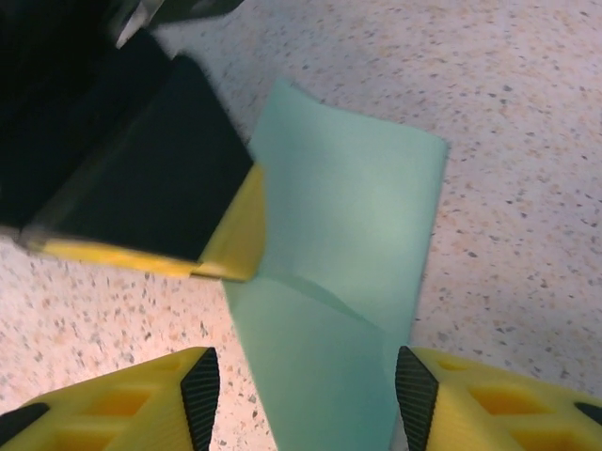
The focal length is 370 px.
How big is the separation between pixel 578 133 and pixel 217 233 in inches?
7.27

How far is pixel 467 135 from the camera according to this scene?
0.186 metres

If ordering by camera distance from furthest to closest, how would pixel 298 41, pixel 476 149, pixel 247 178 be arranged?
pixel 298 41
pixel 476 149
pixel 247 178

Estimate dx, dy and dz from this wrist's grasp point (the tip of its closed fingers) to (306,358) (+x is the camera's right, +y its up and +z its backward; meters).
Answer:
(0.000, -0.020, -0.063)

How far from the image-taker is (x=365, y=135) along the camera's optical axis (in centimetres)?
19.2

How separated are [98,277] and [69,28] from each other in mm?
136

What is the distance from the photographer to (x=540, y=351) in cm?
14.7

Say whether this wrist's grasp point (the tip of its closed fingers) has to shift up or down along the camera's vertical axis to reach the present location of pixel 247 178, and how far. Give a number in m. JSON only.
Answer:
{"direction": "up", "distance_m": 0.049}

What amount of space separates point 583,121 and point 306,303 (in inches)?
6.46

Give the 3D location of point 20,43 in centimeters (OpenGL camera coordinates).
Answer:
(-4.9, 3.2, -6.3)

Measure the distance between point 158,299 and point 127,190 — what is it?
4.07 inches

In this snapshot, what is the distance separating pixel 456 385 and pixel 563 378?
0.354 feet

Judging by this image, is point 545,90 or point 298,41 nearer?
point 545,90

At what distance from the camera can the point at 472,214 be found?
0.171 meters

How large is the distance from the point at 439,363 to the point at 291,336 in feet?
0.292

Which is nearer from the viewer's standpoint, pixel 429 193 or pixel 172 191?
pixel 172 191

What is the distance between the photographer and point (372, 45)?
0.702 ft

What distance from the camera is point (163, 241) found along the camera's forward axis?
0.087m

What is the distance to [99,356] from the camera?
0.545 feet

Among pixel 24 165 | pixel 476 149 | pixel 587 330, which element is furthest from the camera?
pixel 476 149

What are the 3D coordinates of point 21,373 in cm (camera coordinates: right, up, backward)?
(-12.9, -6.6, -16.7)

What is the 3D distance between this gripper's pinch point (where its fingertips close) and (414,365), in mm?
27

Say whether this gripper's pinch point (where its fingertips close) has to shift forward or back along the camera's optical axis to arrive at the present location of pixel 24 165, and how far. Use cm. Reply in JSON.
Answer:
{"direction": "back", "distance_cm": 1.7}

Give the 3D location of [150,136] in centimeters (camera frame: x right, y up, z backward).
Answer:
(-3.6, 2.2, -8.8)

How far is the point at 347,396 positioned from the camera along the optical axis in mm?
149

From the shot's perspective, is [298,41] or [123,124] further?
[298,41]

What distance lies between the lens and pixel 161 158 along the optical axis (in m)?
0.089
